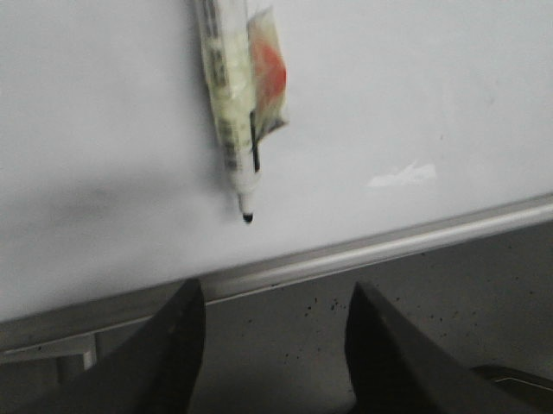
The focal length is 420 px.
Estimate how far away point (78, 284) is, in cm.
21.7
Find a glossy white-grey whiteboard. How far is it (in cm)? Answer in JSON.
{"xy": [421, 99], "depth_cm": 18.3}
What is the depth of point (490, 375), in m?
0.937
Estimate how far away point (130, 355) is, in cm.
7.6
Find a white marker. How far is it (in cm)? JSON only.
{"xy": [221, 17], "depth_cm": 12.3}
